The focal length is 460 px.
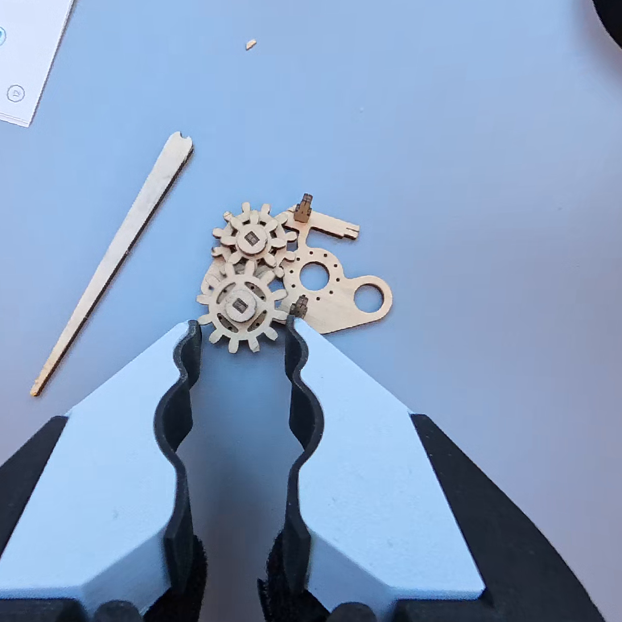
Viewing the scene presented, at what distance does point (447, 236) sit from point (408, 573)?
0.428 feet

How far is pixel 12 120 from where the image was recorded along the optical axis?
0.162 meters

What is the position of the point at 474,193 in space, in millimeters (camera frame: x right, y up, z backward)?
(55, 39, -178)

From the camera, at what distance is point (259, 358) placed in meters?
0.156

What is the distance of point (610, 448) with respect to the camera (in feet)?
0.542

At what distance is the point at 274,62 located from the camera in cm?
17.9

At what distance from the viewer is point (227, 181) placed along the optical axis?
168 millimetres

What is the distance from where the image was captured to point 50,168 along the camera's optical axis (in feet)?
0.527

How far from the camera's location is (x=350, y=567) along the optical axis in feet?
0.207

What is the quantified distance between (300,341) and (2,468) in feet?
0.239

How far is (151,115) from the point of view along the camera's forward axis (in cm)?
17.0

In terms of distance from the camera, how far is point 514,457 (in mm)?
160

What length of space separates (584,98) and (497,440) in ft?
0.413

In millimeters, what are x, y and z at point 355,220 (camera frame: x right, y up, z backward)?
(14, 30, -171)

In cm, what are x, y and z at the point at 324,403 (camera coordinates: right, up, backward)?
(0.2, -2.1, -9.7)
